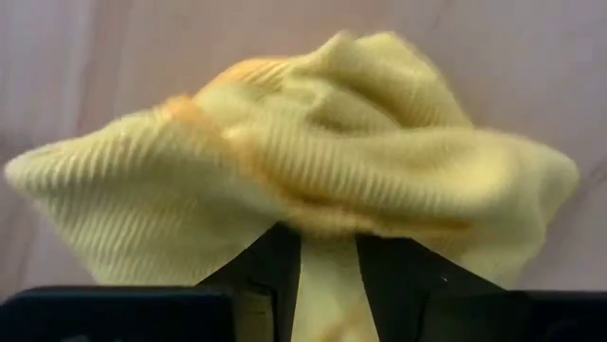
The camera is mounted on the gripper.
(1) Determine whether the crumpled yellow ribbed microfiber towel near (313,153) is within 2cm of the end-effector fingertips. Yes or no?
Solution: no
